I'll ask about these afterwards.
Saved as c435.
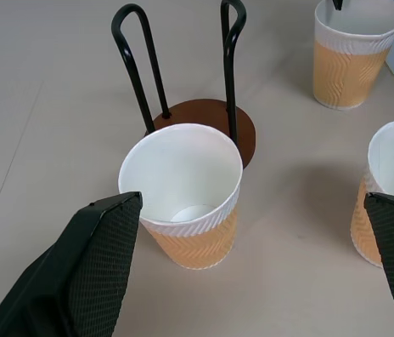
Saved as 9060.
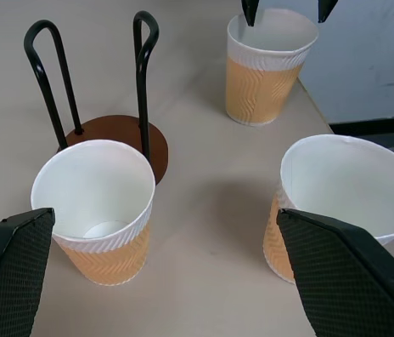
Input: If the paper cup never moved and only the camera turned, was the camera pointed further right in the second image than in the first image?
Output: yes
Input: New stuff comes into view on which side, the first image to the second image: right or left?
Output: right
